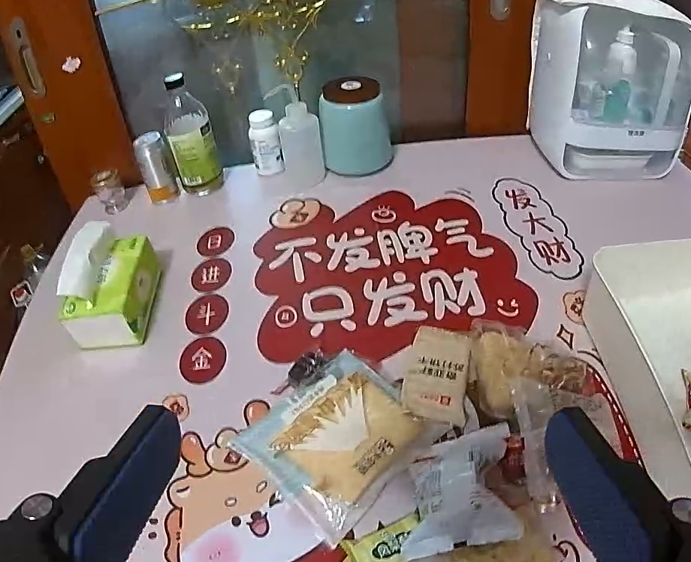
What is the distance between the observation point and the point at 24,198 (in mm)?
1496

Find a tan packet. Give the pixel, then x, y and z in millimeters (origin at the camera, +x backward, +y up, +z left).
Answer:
[437, 375], at (-423, -89, -86)

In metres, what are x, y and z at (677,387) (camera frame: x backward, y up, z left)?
(-0.398, -0.116, -0.361)

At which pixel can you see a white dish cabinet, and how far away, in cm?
(617,82), 57.6 cm

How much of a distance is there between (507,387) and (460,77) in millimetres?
583

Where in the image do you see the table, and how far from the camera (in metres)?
[75,413], 0.450 metres

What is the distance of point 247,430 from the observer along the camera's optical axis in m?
0.400

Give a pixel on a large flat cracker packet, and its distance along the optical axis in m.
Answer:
[333,446], 0.381 m

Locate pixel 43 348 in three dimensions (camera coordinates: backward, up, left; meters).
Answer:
(-0.522, -0.090, 0.406)

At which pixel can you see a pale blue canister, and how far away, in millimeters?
(356, 125), 656 millimeters

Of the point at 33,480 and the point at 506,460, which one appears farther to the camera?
the point at 33,480

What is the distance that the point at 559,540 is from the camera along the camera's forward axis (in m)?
0.320

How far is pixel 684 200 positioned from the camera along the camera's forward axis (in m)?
0.623

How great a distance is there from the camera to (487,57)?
0.705m

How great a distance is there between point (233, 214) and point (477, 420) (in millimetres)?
464

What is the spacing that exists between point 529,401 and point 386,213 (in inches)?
14.30

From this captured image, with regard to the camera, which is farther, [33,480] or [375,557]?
[33,480]

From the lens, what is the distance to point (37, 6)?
1.747ft

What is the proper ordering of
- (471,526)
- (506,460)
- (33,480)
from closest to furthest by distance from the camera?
(471,526)
(506,460)
(33,480)

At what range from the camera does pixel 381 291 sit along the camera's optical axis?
0.544 metres

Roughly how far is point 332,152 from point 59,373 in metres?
0.506

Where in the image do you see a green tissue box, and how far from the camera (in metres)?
(112, 291), 0.487 metres

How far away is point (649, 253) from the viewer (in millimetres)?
443
